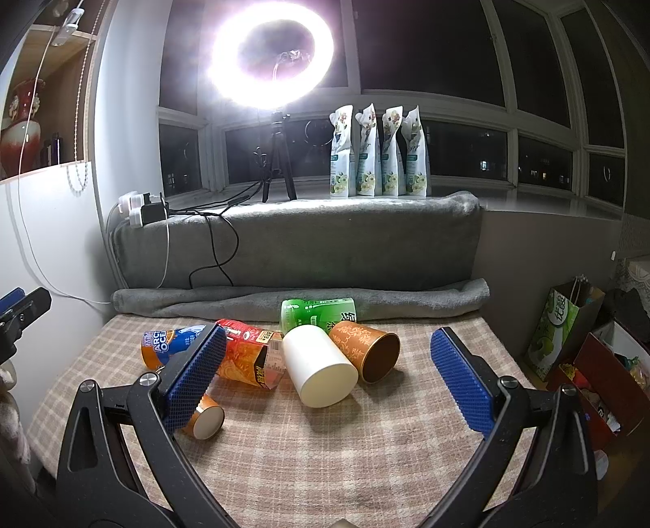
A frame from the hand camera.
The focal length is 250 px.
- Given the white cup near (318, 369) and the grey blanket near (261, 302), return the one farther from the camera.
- In this photo, of the white cup near (318, 369) and the grey blanket near (261, 302), the more distant one is the grey blanket.
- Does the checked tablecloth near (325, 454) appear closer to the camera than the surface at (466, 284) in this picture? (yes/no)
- Yes
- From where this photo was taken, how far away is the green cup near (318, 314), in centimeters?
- The camera is separated from the green cup near (318, 314) by 38.2 cm.
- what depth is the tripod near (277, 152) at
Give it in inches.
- The tripod near (277, 152) lies at roughly 19.2 in from the camera.
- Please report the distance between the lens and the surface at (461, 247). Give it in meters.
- Along the camera's viewing axis, the surface at (461, 247) is 0.436 m out.
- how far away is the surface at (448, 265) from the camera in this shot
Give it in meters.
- Measured from the camera, the surface at (448, 265) is 0.451 m away.
